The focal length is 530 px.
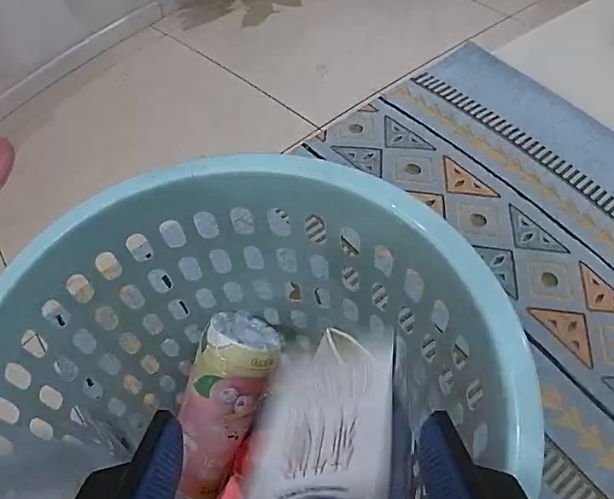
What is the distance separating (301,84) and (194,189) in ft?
3.82

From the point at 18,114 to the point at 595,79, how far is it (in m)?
1.62

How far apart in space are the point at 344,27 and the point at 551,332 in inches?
51.00

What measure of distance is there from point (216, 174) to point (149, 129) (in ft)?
3.85

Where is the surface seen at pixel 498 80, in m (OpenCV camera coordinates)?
(0.259, -0.234, 0.661)

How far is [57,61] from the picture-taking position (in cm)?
153.8

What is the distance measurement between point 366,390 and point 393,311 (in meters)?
0.04

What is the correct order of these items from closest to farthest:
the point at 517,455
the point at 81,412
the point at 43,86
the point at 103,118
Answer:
the point at 517,455, the point at 81,412, the point at 103,118, the point at 43,86

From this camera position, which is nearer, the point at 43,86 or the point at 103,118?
the point at 103,118

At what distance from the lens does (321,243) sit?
27.6 cm

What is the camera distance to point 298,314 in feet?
1.09

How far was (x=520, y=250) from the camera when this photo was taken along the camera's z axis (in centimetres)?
50.7

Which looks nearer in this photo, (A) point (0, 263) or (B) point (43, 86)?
(A) point (0, 263)

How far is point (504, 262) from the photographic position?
502mm

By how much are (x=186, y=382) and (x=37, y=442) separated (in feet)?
0.43

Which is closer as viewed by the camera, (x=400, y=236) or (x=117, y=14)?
(x=400, y=236)

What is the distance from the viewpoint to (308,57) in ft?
4.67

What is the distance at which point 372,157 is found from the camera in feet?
2.00

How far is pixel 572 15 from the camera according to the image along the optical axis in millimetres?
747

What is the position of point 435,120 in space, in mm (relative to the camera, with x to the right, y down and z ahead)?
(160, -164, 632)

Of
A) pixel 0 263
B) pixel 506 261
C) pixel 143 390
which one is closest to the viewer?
pixel 143 390

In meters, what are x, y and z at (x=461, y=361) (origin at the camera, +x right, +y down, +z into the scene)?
(0.067, 0.047, 0.218)

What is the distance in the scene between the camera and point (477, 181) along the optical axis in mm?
566
